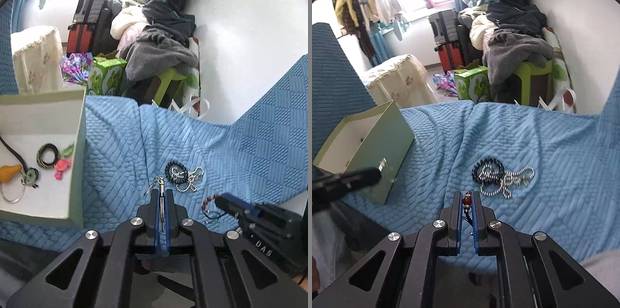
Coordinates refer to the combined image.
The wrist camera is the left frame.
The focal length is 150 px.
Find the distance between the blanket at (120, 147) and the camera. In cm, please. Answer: Maybe 27.8 centimeters.
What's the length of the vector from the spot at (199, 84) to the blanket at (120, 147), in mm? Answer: About 731 millimeters apart.
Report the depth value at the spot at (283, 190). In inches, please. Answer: Maybe 11.6 inches.
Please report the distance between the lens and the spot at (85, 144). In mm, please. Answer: Close to 257 millimeters.
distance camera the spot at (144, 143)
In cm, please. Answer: Its depth is about 30.5 centimeters.
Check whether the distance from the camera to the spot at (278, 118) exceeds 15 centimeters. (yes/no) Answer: yes
